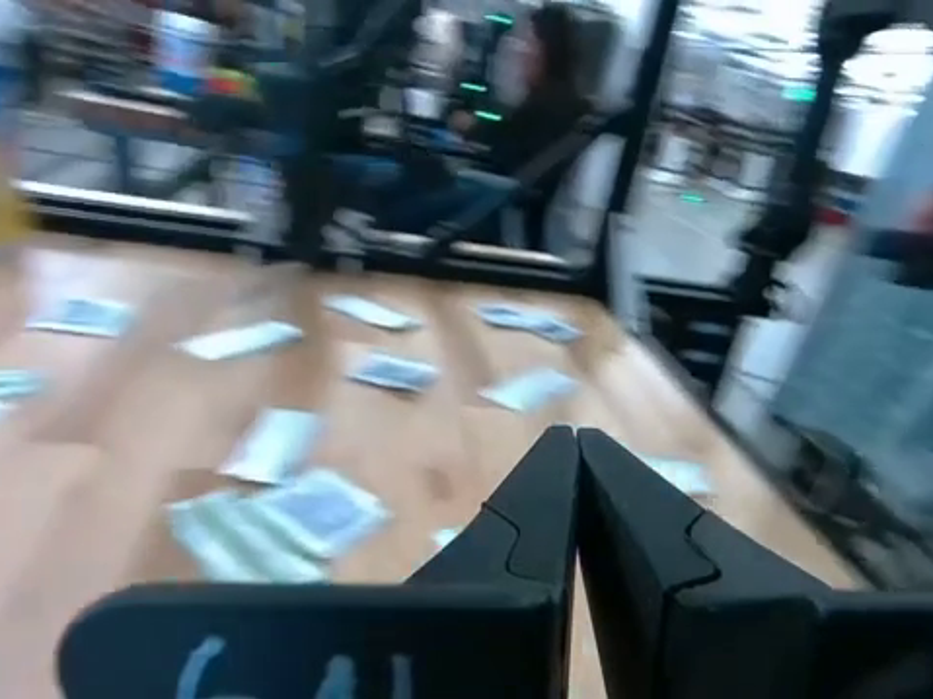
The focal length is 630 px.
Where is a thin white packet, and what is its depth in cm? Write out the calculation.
Pixel: (228, 343)
Opposite edges: (187, 352), (300, 329)
Span in pixels = √((300 - 187)² + (352 - 329)²) = 115 px
Actual span ≈ 9.5 cm
Depth = focal length · actual span / span in pixels = 630 · 9.5 / 115 = 52.0 cm
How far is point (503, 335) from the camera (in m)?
0.637
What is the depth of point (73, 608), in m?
0.267
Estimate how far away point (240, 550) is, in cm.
31.3
